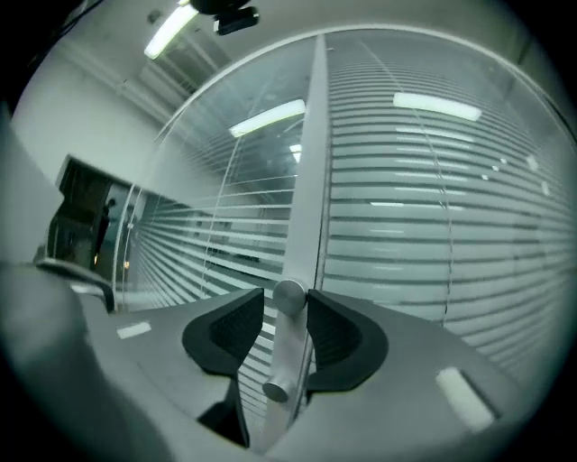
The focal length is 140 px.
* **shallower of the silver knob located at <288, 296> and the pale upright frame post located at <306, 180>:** The silver knob.
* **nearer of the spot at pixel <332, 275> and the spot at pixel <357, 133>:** The spot at pixel <332, 275>.
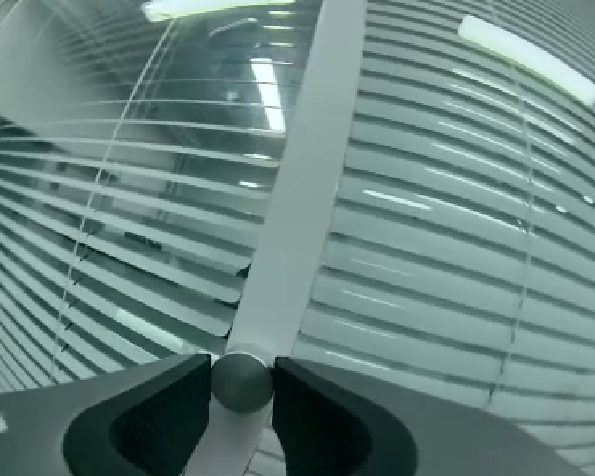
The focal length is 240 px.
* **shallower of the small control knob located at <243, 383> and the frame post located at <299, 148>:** The small control knob.
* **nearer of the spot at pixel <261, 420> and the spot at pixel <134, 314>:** The spot at pixel <261, 420>.
